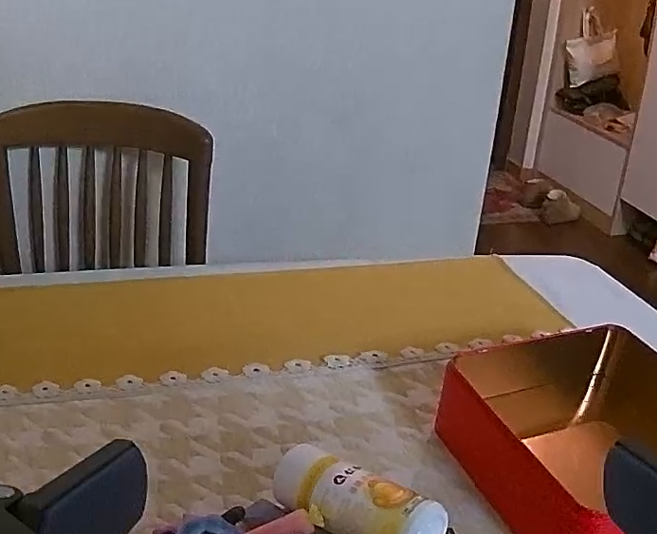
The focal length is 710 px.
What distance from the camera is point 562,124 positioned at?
123.99 inches

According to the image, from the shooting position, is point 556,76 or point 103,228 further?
point 556,76

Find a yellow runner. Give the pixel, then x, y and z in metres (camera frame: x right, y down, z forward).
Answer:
(195, 322), at (-0.122, 0.050, 0.645)

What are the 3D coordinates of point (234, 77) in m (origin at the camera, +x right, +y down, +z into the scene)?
(-0.183, -0.363, 1.322)

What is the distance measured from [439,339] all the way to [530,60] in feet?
9.473

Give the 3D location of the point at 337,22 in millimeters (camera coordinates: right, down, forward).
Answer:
(14, -480, 1337)

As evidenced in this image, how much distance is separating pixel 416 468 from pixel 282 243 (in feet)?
3.458

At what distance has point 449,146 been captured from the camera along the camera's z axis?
1.545 meters

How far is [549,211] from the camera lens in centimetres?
297.7

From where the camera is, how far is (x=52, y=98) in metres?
1.224

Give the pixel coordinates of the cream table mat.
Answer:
(213, 433)

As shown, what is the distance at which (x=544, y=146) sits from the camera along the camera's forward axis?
10.739 feet

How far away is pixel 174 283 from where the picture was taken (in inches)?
27.70

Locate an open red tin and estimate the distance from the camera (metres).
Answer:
[516,468], 0.435 metres

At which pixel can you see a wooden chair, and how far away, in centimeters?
(99,186), 130.5 centimeters

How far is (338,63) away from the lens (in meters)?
1.378

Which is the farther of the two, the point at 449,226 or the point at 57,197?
the point at 449,226

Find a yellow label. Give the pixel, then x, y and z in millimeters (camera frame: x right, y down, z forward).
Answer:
(359, 503), at (17, 137, 397)

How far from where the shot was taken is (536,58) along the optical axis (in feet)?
10.401

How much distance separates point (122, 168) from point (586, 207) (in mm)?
2341

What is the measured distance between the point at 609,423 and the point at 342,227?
101.9 centimetres

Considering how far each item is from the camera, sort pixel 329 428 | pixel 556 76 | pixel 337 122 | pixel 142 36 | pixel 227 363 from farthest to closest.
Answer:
1. pixel 556 76
2. pixel 337 122
3. pixel 142 36
4. pixel 227 363
5. pixel 329 428
